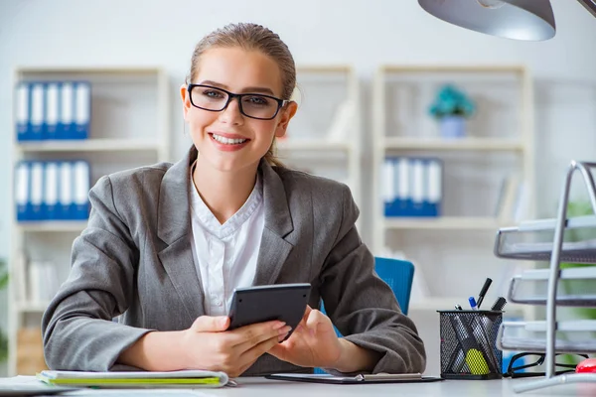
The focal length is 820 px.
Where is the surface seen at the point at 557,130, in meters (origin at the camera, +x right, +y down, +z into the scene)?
(1.50, -0.39, 4.71)

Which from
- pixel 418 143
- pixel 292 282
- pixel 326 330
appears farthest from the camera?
pixel 418 143

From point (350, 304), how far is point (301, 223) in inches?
7.9

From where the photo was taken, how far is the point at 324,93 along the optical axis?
470 cm

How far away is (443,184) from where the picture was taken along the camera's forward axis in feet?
15.3

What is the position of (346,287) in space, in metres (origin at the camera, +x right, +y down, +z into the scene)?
(0.10, 0.19, 1.70)

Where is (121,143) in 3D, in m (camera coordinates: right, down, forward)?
(-0.95, -0.30, 4.41)

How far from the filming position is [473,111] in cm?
467

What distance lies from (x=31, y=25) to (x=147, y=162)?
1052 millimetres

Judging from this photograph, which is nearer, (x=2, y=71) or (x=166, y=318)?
(x=166, y=318)

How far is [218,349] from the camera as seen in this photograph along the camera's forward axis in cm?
121

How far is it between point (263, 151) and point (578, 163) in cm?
79

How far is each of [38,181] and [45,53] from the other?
0.85 metres

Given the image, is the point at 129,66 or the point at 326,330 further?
the point at 129,66

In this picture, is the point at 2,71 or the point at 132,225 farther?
the point at 2,71

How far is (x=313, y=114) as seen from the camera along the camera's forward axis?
4.69 metres

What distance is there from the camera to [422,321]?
4598 millimetres

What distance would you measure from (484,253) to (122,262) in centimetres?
341

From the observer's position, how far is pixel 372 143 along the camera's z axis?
4.70 m

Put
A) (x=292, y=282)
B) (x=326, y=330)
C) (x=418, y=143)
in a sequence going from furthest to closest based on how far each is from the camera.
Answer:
(x=418, y=143) > (x=292, y=282) > (x=326, y=330)

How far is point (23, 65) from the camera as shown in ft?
15.3

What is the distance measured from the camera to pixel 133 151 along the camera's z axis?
15.2 ft

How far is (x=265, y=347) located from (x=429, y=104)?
3.64 metres
